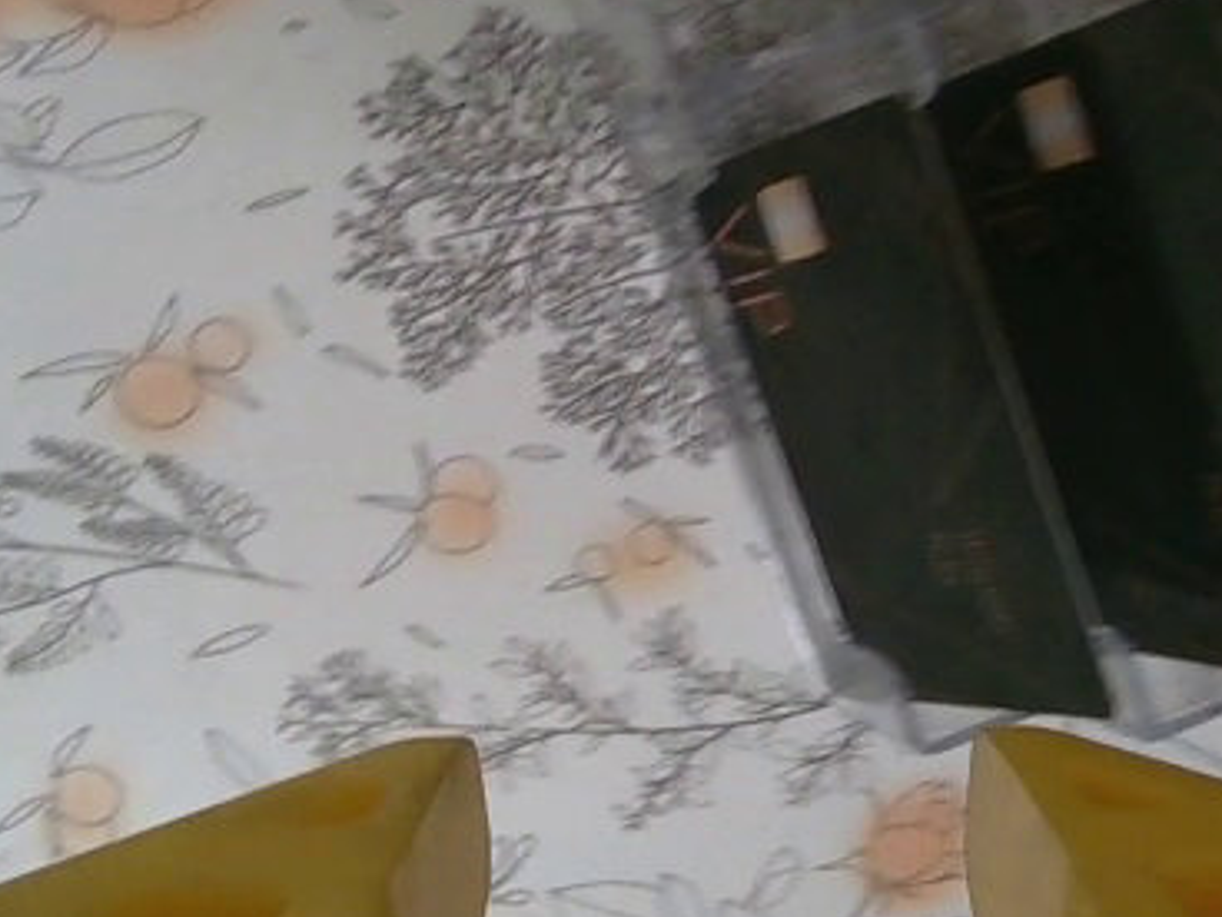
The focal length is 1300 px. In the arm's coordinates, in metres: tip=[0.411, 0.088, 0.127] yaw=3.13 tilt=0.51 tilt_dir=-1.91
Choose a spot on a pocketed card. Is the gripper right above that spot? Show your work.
Pocketed card: at (831, 224)
Where the gripper would land: (593, 555)
Gap right in the image ≈ 0.029 m
Gap up in the image ≈ 0.048 m
Image right, in the arm's axes = (cos(yaw), sin(yaw)) = (cos(3.13), sin(3.13)) = (-1.000, 0.012)
Image up, in the arm's axes = (-sin(yaw), cos(yaw)) = (-0.012, -1.000)
Move = gap right × image right + gap up × image up = 0.029 × (-1.000, 0.012) + 0.048 × (-0.012, -1.000) = (-0.030, -0.048) m
Target = tip + move = (0.411, 0.088) + (-0.030, -0.048) = (0.381, 0.040) m
Length of the move = √((-0.030)² + (-0.048)²) = 0.057 m
Lined up (within 0.02 m)? 0.057 ≥ 0.02, so no
